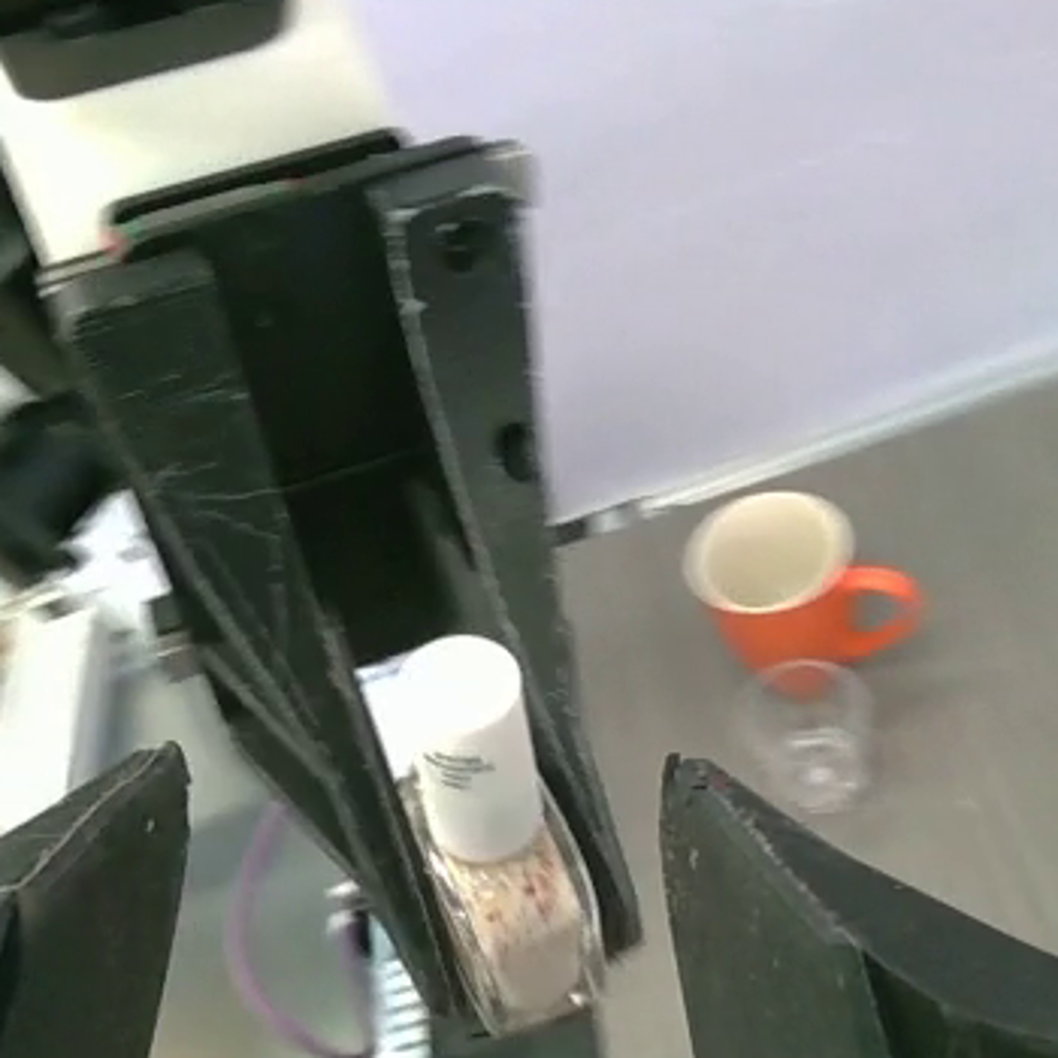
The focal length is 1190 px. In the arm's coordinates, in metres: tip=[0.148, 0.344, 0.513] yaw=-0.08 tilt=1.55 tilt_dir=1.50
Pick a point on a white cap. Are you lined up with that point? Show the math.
White cap: at (479, 781)
Spot straight below the gripper: (472, 844)
Error right in the picture ≈ 0.005 m
Error up in the picture ≈ 0.004 m
Picture right, in the arm's axes = (cos(yaw), sin(yaw)) = (cos(-0.08), sin(-0.08)) = (0.997, -0.080)
Picture up, in the arm's axes = (-sin(yaw), cos(yaw)) = (0.080, 0.997)
Move = error right · picture right + error up · picture up = 0.005 · (0.997, -0.080) + 0.004 · (0.080, 0.997) = (0.005, 0.004) m
Goal = tip + move = (0.148, 0.344) + (0.005, 0.004) = (0.153, 0.348) m
Length of the move = √(0.005² + 0.004²) = 0.006 m
Lined up (within 0.02 m)? 0.006 < 0.02, so yes
